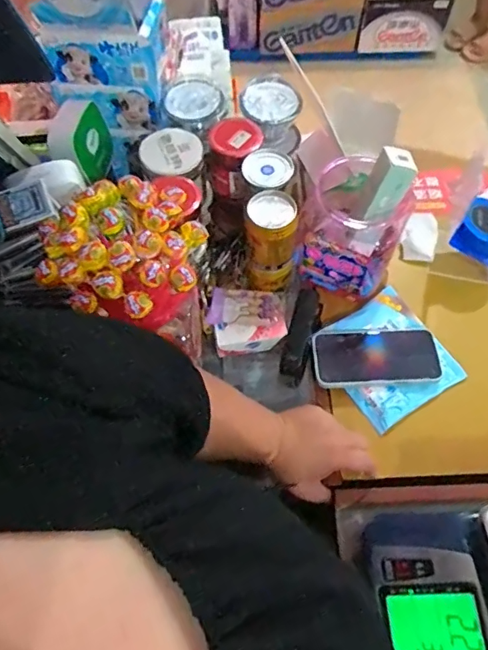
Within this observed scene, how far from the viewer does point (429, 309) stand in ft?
2.42

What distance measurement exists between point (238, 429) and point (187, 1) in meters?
2.28

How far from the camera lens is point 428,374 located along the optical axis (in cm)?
65.1

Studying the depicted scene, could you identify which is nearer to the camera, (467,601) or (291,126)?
(467,601)

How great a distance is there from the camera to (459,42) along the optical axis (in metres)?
2.37

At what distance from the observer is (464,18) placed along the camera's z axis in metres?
2.30

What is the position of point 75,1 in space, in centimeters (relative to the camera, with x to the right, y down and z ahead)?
(-18.9, -36.2, 56.1)

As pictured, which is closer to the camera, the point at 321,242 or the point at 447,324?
the point at 321,242

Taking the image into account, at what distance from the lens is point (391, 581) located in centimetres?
52.8

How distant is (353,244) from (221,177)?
20.9 centimetres

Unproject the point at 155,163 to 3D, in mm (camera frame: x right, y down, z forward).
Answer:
(-116, -210, 652)

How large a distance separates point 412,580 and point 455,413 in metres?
0.23

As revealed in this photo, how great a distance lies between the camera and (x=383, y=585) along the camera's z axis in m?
0.53

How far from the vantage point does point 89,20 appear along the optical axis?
0.57 metres

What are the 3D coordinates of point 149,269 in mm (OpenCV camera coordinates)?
(-85, -50, 452)

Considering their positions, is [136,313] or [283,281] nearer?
[136,313]

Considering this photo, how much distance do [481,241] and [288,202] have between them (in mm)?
282

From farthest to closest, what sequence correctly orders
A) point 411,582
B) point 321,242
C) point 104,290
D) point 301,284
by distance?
point 301,284 → point 321,242 → point 411,582 → point 104,290

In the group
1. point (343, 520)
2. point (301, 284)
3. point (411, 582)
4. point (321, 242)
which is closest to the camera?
point (411, 582)

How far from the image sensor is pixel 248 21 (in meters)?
2.21

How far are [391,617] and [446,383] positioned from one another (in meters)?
0.29

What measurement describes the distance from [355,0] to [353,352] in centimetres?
206.7

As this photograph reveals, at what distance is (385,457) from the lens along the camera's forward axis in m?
0.62
